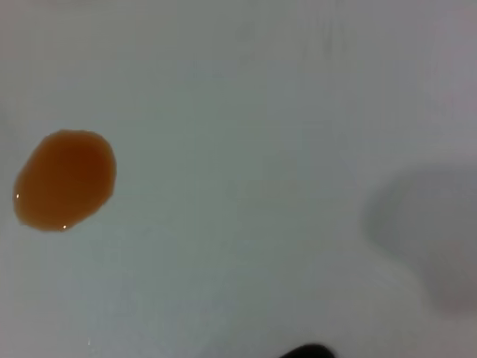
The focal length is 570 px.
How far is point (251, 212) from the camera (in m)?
0.219
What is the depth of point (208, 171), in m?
0.224
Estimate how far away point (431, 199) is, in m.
0.213
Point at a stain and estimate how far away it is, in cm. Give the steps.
Location: (66, 182)
Edge pixels: (36, 228), (97, 135)
Size in the image = √((97 − 36)² + (228 − 135)²) = 111 px
Physical size ≈ 4.5 cm
Distance = focal length × physical size ÷ size in the image = 570 × 4.5 ÷ 111 = 23.1 cm
